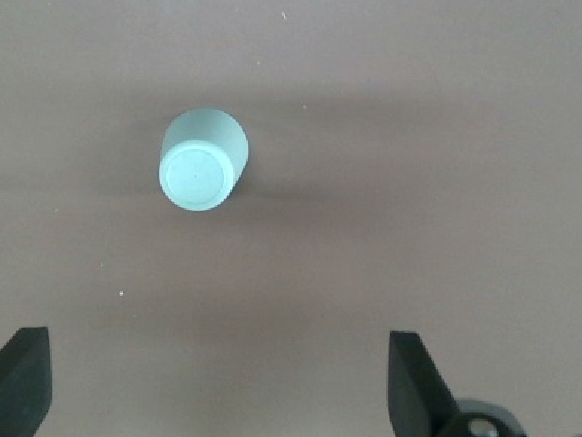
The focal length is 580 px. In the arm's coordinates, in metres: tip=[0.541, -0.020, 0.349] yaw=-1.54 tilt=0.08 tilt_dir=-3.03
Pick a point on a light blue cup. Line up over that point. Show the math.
Light blue cup: pixel (205, 149)
Spot straight below the gripper: (244, 124)
Offset right in the picture ≈ -0.027 m
Offset up in the picture ≈ -0.003 m
Picture right, in the arm's axes = (cos(yaw), sin(yaw)) = (cos(-1.54), sin(-1.54)) = (0.031, -1.000)
Picture up, in the arm's axes = (-sin(yaw), cos(yaw)) = (1.000, 0.031)
Move = offset right × picture right + offset up × picture up = -0.027 × (0.031, -1.000) + (-0.003) × (1.000, 0.031) = (-0.004, 0.027) m
New position = tip + move = (0.541, -0.020) + (-0.004, 0.027) = (0.537, 0.007) m
Distance to move = √((-0.004)² + 0.027²) = 0.027 m
Lined up already (within 0.02 m)? 0.027 ≥ 0.02, so no
